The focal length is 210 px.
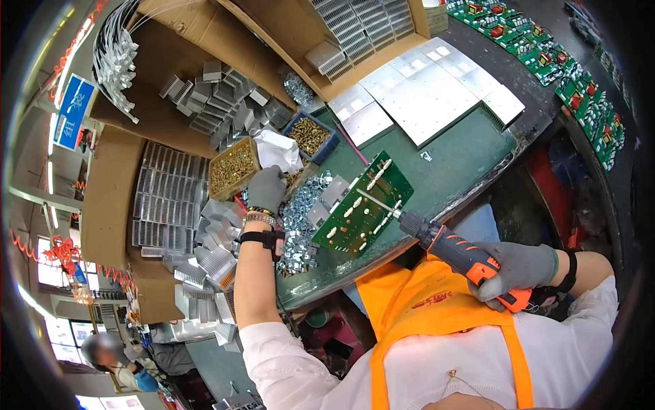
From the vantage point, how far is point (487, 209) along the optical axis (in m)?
0.468

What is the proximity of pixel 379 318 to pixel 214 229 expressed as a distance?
1.729 feet

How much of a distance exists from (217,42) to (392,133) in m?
0.458

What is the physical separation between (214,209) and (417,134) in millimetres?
592

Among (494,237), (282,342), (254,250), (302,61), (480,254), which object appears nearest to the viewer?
(480,254)

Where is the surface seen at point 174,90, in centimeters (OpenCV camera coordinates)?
(-45.8, -31.8, 43.9)

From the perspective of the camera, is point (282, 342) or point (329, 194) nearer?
point (282, 342)

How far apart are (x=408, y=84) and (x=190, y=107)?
0.627m

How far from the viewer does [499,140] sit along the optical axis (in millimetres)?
353

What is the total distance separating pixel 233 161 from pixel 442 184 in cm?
55.9

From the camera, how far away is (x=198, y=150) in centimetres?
57.6

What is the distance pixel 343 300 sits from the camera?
85.4cm

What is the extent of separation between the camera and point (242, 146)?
1.890 feet

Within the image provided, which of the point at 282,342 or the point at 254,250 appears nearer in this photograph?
the point at 282,342

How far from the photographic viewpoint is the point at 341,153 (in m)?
0.522

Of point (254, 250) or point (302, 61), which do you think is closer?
point (254, 250)

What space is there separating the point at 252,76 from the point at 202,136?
0.309 meters

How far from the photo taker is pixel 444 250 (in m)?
0.224

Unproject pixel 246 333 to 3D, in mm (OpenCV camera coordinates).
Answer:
(-129, 215, 263)

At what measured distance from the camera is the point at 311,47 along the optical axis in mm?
519

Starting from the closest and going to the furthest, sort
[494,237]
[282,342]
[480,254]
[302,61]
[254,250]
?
[480,254]
[282,342]
[254,250]
[494,237]
[302,61]

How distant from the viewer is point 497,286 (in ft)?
0.511

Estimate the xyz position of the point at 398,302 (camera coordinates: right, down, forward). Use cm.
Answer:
(17.9, 26.7, 46.6)
